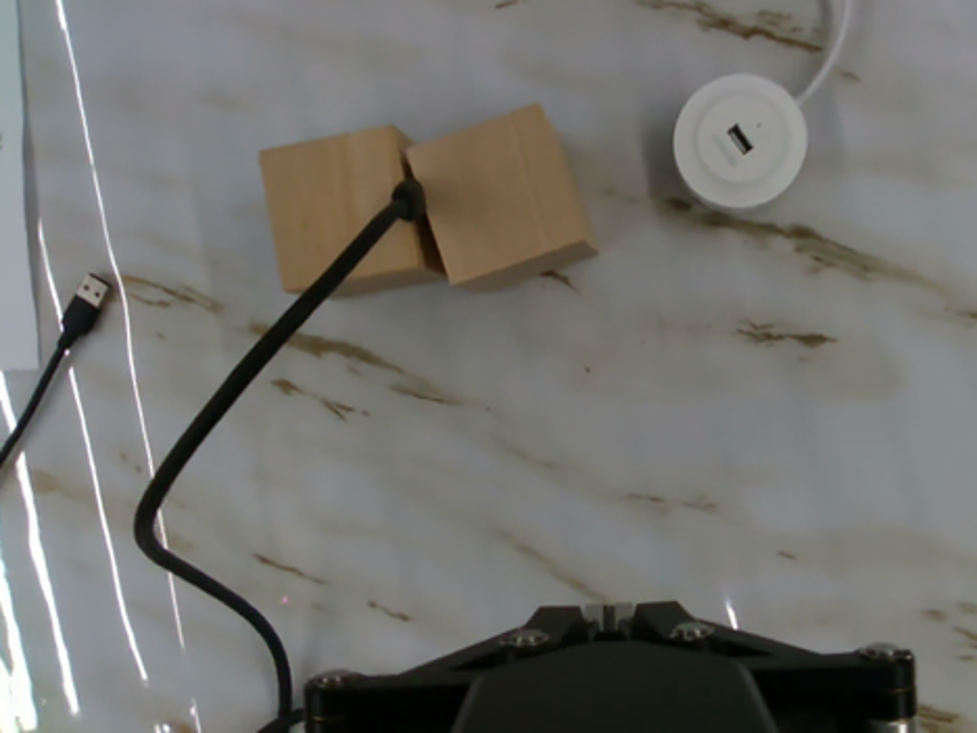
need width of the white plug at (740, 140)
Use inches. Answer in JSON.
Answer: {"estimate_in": 2.3}
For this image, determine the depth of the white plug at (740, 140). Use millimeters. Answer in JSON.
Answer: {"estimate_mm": 421}
